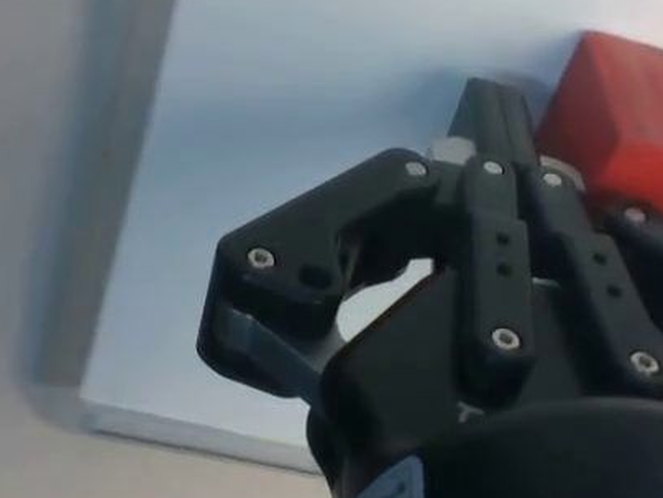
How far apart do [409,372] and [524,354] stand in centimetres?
1.6

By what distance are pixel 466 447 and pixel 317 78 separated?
0.606 ft

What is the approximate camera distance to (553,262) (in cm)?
16.9

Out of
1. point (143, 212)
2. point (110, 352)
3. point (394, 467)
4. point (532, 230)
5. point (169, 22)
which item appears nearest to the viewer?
point (394, 467)

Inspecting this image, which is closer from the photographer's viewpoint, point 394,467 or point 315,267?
point 394,467

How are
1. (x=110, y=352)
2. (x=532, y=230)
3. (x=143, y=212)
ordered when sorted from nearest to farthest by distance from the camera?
(x=532, y=230)
(x=143, y=212)
(x=110, y=352)

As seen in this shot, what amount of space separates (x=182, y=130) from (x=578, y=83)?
0.114 m

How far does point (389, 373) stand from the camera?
13.7 centimetres

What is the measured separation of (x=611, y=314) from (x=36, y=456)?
308 millimetres

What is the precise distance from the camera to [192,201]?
0.314m

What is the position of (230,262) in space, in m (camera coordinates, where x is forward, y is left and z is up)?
(0.156, 0.016, -0.002)

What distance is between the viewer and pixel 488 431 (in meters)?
0.116

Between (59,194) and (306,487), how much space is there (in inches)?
6.67

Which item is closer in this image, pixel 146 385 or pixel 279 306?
pixel 279 306

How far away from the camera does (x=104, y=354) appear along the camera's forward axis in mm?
361

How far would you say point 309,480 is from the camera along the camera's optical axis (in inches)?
16.18

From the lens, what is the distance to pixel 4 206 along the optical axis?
1.042 ft

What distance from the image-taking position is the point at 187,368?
36.6 cm

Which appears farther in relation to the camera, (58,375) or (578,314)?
(58,375)

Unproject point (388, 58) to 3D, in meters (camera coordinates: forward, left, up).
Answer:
(0.280, -0.016, 0.053)

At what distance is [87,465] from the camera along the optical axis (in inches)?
15.93

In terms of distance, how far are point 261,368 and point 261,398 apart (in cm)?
21.7

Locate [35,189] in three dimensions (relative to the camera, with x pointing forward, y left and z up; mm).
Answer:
(313, 91, 18)
